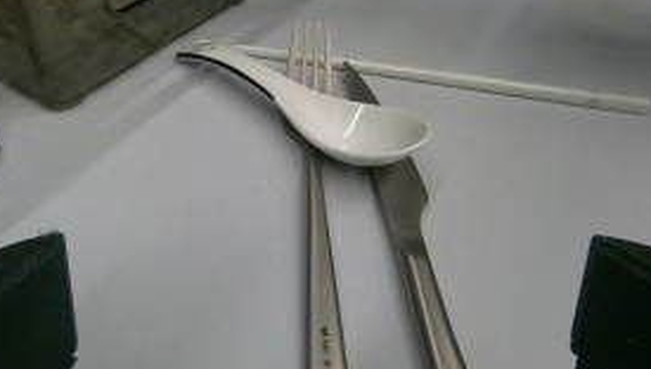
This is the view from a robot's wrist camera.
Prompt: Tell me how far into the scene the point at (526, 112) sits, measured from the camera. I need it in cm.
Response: It's 28.0cm away.

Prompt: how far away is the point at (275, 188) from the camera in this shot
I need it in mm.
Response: The point at (275, 188) sits about 208mm away.

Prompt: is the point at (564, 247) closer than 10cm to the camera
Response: nope

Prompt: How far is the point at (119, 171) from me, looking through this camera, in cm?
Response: 19.9cm or so.

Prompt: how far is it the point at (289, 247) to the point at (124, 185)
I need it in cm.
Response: Roughly 6.9cm.

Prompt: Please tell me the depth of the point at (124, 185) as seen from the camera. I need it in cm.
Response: I'd estimate 19.4cm.

